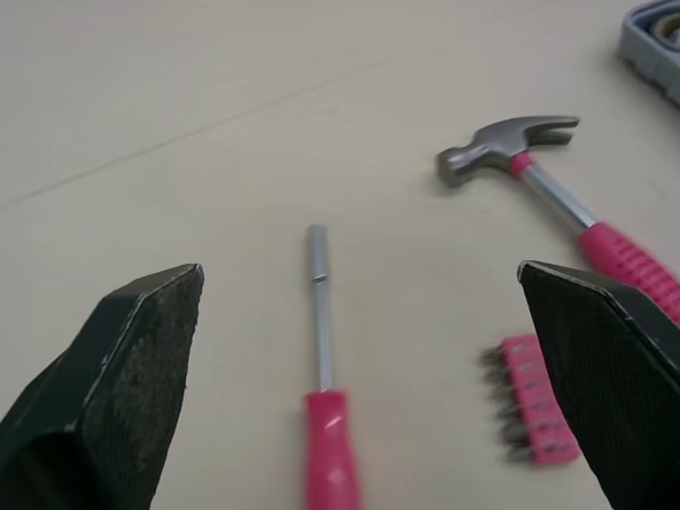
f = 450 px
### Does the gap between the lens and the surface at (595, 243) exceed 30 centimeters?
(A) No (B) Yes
A

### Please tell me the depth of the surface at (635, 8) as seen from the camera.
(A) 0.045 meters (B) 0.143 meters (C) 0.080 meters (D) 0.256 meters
D

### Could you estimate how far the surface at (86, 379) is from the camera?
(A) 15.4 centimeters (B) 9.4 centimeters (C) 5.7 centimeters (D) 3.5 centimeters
C

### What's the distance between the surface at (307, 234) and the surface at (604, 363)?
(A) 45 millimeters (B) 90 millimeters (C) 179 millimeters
C

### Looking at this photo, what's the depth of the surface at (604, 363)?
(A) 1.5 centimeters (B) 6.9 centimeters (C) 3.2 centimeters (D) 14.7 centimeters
B

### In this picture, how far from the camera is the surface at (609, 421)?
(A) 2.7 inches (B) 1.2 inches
A

